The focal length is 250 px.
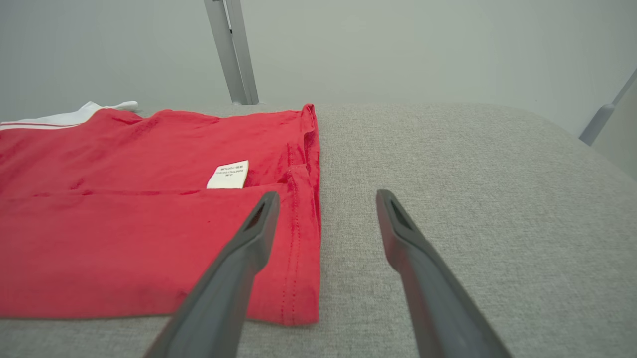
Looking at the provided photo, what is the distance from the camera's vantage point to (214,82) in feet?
2.074

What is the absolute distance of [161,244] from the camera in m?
0.157

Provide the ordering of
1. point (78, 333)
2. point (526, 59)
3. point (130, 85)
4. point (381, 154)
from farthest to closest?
1. point (130, 85)
2. point (526, 59)
3. point (381, 154)
4. point (78, 333)

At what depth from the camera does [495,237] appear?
0.168 meters

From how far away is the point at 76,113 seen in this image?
1.152ft

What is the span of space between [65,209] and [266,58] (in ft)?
1.687

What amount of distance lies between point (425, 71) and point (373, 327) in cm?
61.6

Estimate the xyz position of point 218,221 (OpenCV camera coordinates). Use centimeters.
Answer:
(-6.9, 3.0, 16.9)

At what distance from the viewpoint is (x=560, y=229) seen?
6.85 inches

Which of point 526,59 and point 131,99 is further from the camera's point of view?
point 131,99

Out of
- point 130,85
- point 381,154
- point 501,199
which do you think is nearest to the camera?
point 501,199

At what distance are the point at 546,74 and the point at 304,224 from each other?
768mm

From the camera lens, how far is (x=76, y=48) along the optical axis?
581 millimetres

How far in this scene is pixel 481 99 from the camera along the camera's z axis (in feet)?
2.056

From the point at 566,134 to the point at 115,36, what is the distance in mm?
886

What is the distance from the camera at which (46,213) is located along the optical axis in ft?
0.577

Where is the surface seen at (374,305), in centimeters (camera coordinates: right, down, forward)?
(3.2, 7.1, 13.6)

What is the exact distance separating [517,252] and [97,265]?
0.268 meters

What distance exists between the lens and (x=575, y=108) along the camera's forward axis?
0.631 metres

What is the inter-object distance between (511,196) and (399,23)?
18.86 inches

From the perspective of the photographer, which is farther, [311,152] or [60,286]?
[311,152]

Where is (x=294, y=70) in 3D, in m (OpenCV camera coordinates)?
(-0.056, -0.263, 0.599)

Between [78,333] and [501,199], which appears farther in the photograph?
[501,199]
